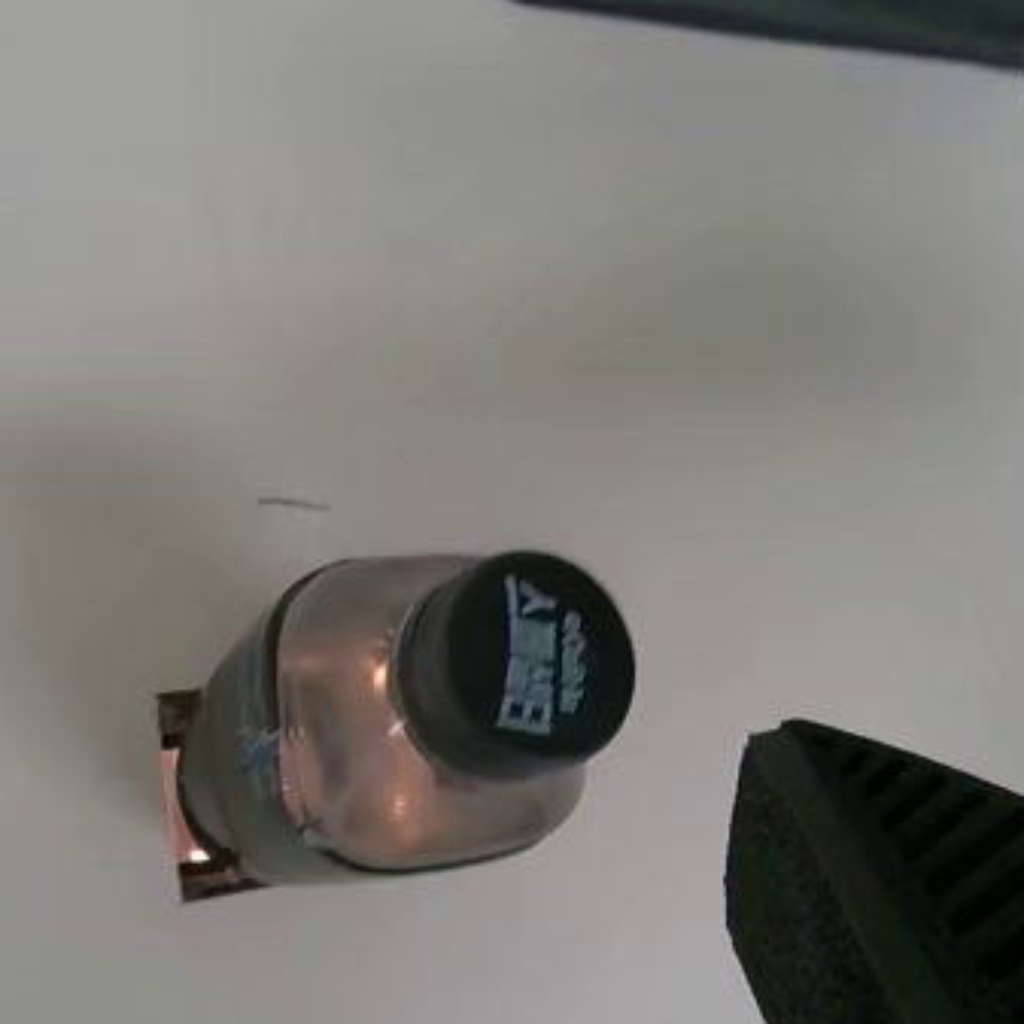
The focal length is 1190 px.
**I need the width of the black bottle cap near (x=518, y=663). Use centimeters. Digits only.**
4.1

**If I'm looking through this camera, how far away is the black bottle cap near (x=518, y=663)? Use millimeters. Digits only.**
200

